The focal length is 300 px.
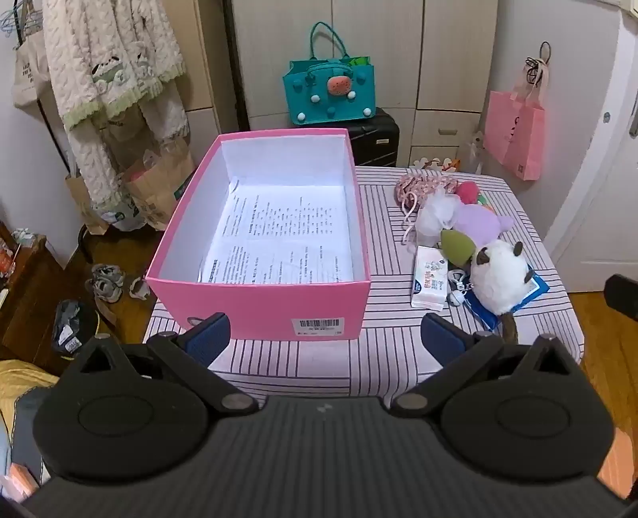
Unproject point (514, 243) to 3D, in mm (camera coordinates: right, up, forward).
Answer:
(313, 4, 414)

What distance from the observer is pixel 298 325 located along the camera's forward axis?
28.5cm

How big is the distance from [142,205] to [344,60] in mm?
971

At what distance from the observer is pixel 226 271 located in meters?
0.38

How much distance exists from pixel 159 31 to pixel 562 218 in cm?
156.6

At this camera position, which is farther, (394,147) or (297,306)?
(394,147)

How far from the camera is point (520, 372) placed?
0.204 ft

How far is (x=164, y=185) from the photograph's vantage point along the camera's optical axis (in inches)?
41.21

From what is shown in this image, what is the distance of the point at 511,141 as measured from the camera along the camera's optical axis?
879 mm

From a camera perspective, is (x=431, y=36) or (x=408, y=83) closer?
(x=431, y=36)

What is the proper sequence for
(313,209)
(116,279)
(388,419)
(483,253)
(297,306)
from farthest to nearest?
(116,279) > (313,209) > (483,253) > (297,306) > (388,419)

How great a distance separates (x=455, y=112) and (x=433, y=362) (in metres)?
1.24

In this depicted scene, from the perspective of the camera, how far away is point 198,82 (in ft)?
3.50

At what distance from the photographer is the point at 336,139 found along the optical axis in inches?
17.36

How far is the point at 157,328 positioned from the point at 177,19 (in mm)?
1200

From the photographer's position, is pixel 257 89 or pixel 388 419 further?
pixel 257 89

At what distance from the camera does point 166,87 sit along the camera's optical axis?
974 mm

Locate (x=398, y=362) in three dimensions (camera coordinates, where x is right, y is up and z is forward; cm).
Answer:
(8.3, -12.6, 29.7)

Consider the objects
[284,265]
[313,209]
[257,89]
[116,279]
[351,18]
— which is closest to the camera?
[284,265]

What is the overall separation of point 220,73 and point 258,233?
1.10m

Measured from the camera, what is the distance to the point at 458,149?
51.24 inches

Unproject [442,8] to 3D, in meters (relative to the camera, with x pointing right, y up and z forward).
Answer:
(0.469, 0.926, 0.807)

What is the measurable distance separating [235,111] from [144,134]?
46.7 cm
